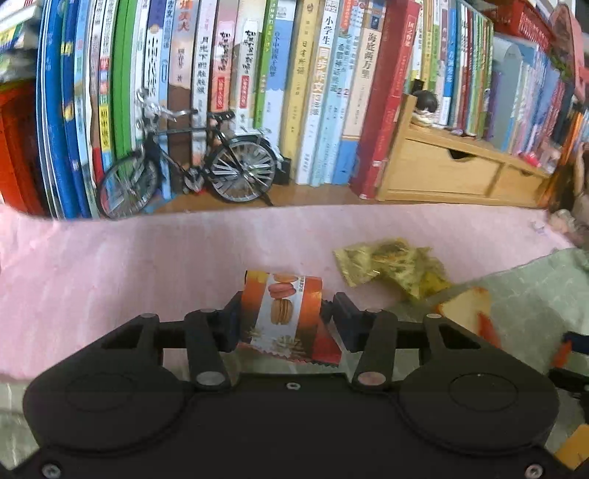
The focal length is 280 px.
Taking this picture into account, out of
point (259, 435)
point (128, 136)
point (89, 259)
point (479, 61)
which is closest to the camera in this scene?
point (259, 435)

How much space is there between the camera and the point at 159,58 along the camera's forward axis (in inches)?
7.03

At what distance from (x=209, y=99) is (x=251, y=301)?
0.615 ft

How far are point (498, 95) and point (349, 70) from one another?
295mm

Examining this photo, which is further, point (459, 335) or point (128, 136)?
point (128, 136)

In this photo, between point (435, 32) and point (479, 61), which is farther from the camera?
point (479, 61)

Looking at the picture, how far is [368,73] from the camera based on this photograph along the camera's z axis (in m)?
0.252

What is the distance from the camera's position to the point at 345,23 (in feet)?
0.693

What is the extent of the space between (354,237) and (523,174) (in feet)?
1.407

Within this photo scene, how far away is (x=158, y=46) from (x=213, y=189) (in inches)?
5.66

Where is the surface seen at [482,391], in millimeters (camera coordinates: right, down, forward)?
(43, 35, 43)

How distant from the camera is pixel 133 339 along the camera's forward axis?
74mm

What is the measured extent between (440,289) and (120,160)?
281 millimetres

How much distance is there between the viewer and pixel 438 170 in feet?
1.052

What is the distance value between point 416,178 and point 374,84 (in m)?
0.130

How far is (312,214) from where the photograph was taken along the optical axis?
26.6cm

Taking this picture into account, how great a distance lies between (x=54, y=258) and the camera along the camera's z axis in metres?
0.163

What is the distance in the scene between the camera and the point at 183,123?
22.1 cm

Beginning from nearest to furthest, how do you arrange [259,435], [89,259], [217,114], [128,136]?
1. [259,435]
2. [89,259]
3. [128,136]
4. [217,114]

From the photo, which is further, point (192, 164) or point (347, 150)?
point (347, 150)

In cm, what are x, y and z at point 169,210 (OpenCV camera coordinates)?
(-11.0, -2.1, 23.8)

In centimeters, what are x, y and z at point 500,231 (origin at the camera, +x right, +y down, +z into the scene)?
(29.2, -0.2, 30.7)

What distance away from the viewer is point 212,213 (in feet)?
0.797
